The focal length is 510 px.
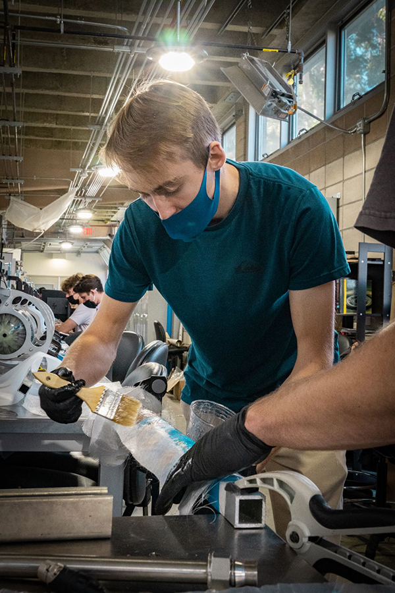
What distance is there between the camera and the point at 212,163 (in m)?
1.23

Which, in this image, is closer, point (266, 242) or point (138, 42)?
point (266, 242)

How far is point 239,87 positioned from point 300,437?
13.5 ft

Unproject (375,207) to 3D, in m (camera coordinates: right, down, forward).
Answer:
(0.19, -0.09, 0.54)

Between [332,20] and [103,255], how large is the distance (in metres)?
12.1

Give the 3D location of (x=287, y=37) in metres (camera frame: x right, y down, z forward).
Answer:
(0.90, -2.59, 5.14)

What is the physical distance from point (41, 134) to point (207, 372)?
7.64 metres

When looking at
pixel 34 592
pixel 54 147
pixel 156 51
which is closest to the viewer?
pixel 34 592

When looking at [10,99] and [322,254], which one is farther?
[10,99]

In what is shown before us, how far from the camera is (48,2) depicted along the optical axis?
4.66 meters

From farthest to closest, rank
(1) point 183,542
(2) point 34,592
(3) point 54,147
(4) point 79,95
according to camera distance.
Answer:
(3) point 54,147 → (4) point 79,95 → (1) point 183,542 → (2) point 34,592

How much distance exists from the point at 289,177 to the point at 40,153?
8.07 meters

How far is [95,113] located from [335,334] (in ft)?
21.3

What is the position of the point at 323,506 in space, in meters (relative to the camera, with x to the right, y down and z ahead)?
(0.17, 0.28, 0.68)

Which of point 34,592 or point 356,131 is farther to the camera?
point 356,131

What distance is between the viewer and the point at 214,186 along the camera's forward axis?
1258 millimetres

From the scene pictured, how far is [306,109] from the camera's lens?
5332mm

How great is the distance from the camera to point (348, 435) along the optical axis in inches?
24.0

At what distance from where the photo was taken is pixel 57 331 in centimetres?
465

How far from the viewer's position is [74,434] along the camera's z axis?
5.39 ft

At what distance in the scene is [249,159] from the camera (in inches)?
265

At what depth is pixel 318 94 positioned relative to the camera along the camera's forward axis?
16.9 ft

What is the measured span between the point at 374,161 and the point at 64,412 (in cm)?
353
